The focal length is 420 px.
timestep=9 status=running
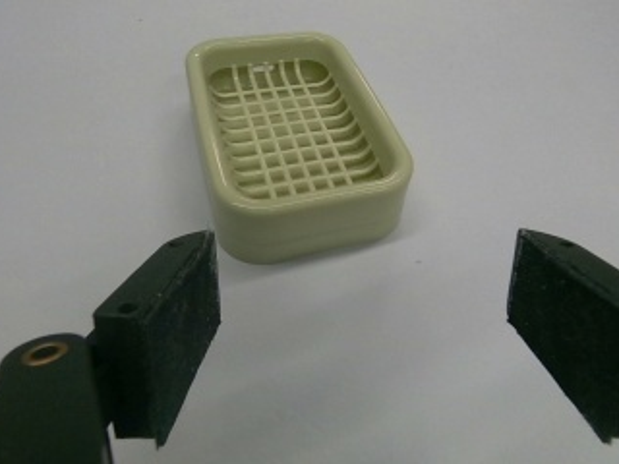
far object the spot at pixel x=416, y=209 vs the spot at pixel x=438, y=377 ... the spot at pixel x=416, y=209
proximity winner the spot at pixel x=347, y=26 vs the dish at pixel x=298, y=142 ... the dish at pixel x=298, y=142
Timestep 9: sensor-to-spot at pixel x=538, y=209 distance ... 20.7 centimetres
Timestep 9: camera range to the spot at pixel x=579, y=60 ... 29.4 centimetres
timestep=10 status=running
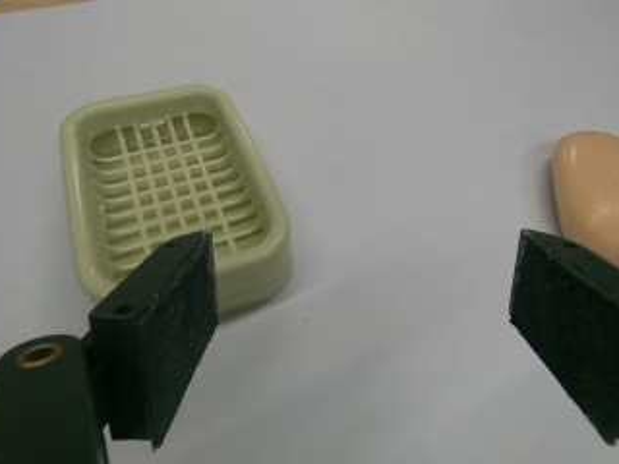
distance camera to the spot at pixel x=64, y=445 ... 4.8 centimetres
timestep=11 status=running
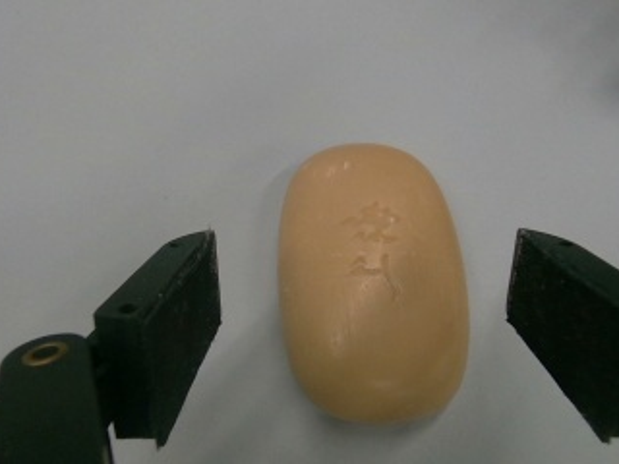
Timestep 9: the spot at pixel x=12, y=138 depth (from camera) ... 21.5 centimetres
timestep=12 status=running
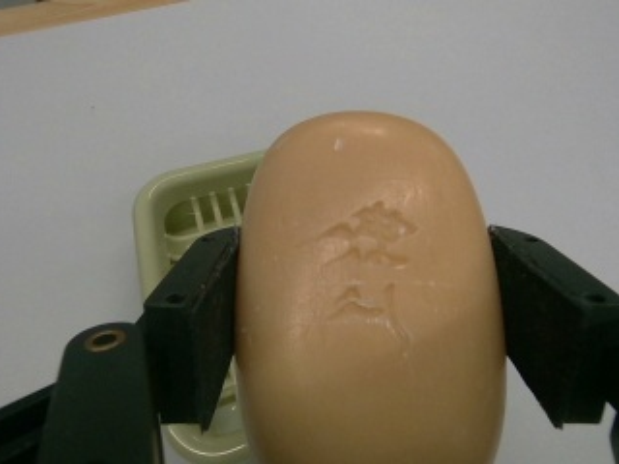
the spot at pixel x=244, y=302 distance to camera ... 8.4 centimetres
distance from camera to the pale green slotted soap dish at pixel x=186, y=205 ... 19.6 centimetres
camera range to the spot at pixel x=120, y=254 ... 20.5 centimetres
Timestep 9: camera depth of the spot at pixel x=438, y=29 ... 30.7 centimetres
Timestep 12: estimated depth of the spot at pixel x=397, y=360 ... 7.2 centimetres
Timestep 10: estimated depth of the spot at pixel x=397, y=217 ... 22.2 centimetres
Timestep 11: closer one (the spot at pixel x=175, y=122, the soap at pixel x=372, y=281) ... the soap at pixel x=372, y=281
